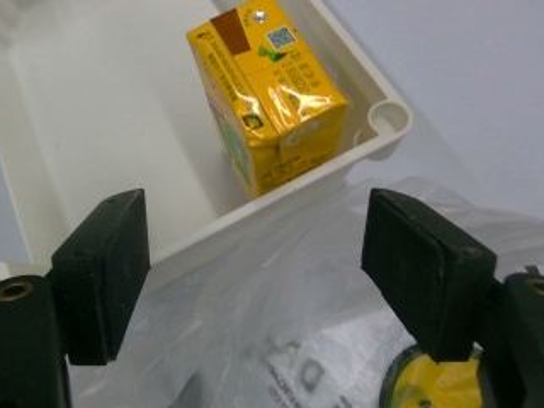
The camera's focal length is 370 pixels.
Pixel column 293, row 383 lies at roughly 20.6 centimetres from the camera.
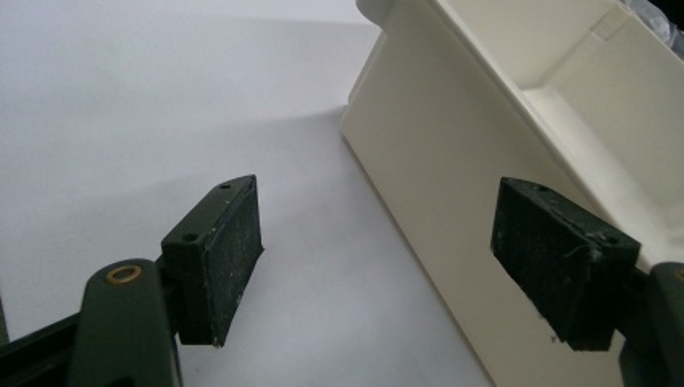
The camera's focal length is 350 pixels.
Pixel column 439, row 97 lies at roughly 12.9 centimetres from the camera.
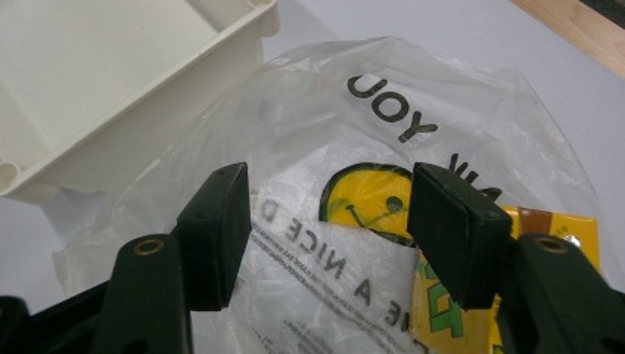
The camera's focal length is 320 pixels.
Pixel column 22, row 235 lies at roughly 23.8 centimetres from the camera.
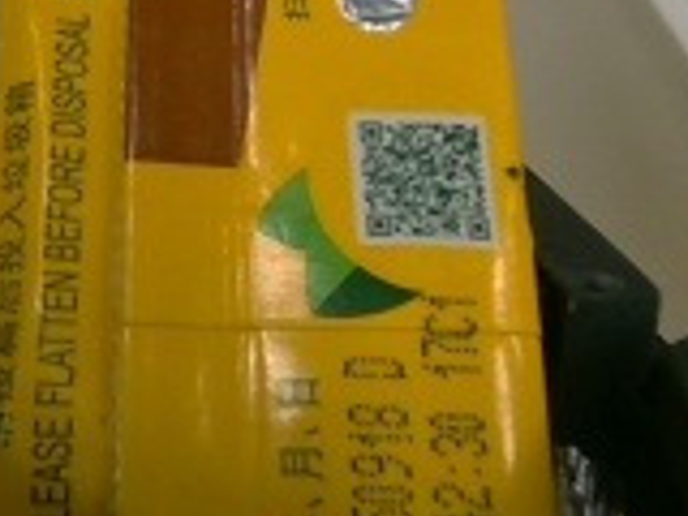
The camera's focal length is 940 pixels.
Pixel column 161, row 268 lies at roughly 7.2 centimetres from the camera.
